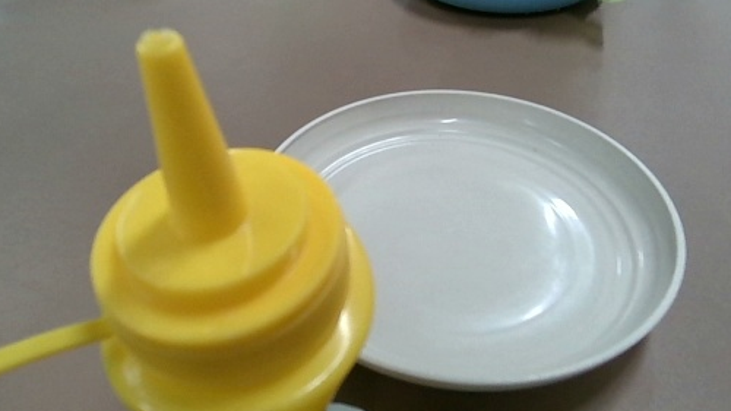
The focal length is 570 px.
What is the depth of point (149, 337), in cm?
7.9
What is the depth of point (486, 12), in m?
0.492
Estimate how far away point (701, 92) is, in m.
0.376
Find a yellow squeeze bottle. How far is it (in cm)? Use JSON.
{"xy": [231, 278], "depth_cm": 7.9}
